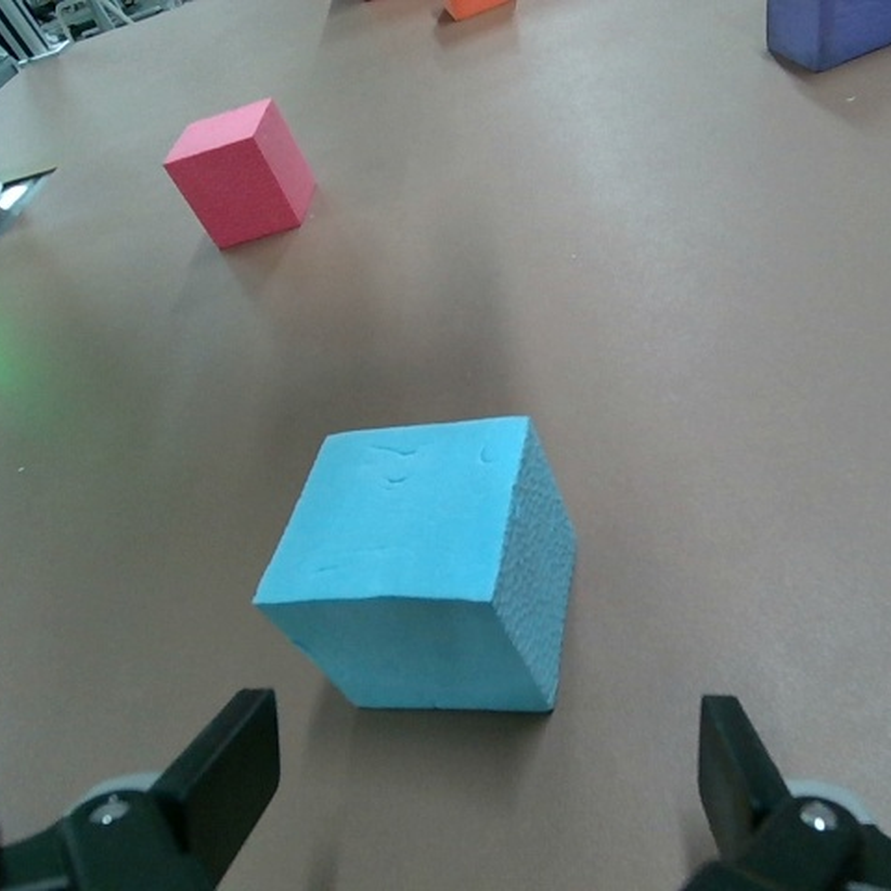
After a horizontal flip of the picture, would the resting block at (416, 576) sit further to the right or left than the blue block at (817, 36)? Right
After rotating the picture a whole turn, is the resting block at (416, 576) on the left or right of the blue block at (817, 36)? Left
